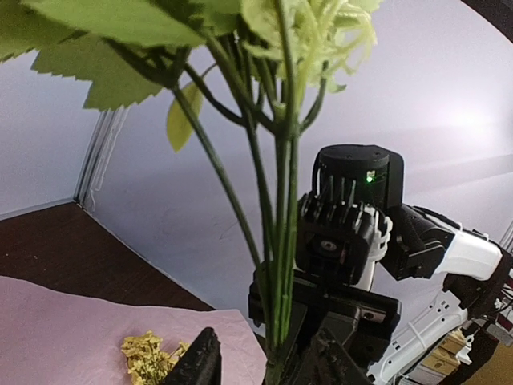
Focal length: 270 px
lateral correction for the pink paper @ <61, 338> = left
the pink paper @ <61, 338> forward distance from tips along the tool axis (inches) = 4.4
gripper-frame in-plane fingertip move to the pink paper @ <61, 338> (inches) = left: 11.9, then down: 8.6
